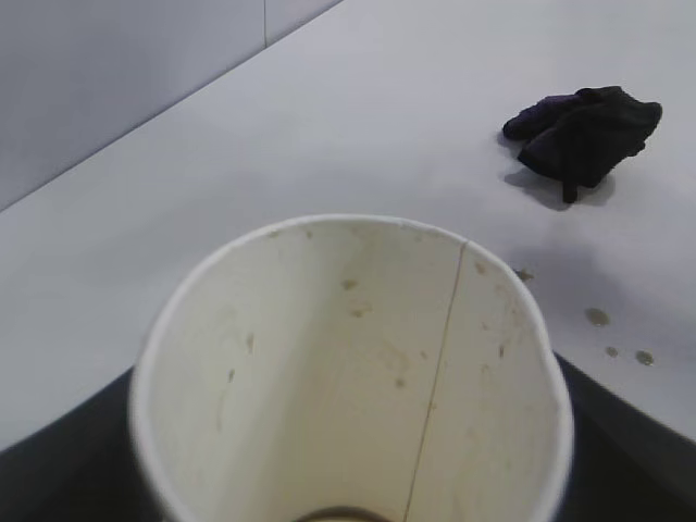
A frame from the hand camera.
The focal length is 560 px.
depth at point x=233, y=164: 354 millimeters
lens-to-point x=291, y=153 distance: 359 millimeters
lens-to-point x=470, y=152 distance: 358 millimeters
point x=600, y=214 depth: 328 millimeters
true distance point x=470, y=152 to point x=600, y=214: 86 millimeters
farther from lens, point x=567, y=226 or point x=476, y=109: point x=476, y=109
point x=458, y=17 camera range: 504 millimeters
